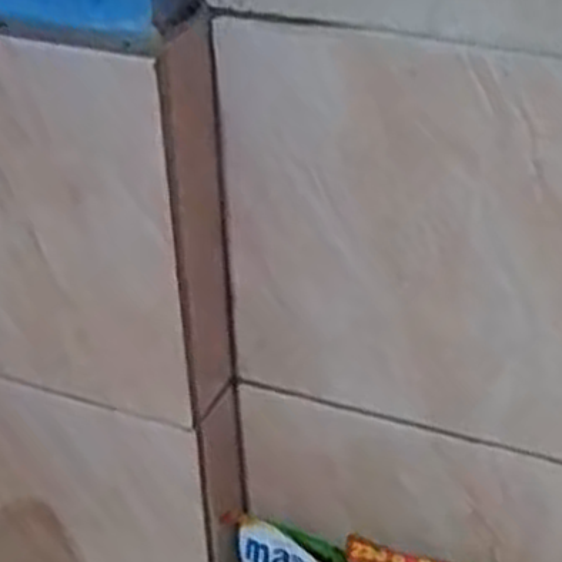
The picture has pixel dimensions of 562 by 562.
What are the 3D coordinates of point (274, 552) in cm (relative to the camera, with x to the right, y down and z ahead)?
(-0.4, 19.5, 77.8)

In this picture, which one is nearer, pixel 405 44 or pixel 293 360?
pixel 405 44

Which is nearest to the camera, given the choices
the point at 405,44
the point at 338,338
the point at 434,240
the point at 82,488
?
the point at 405,44

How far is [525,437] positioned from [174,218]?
25.1 cm

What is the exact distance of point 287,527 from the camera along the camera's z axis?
79.2 cm

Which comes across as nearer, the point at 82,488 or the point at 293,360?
the point at 293,360

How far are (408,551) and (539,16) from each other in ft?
1.256

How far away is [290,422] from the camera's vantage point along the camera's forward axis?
75.3cm

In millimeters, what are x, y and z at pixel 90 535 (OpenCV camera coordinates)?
(-149, 199, 849)

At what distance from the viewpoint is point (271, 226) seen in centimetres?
67.2

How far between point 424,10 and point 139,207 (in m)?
0.183

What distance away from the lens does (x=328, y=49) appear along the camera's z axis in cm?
59.1

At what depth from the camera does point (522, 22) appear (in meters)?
0.543

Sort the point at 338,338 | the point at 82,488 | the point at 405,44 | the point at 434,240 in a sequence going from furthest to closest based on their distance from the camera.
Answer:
the point at 82,488 → the point at 338,338 → the point at 434,240 → the point at 405,44

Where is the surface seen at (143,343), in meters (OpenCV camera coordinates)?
(-0.084, 0.038, 0.674)

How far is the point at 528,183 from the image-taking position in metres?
0.586

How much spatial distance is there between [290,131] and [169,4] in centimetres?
9.7

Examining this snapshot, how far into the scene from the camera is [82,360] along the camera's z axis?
0.713 m

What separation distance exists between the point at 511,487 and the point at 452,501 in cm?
4.6

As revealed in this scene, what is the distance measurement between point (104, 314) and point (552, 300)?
0.865 feet

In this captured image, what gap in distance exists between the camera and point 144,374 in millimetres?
696

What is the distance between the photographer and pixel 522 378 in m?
0.649

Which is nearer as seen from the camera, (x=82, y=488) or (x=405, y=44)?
(x=405, y=44)
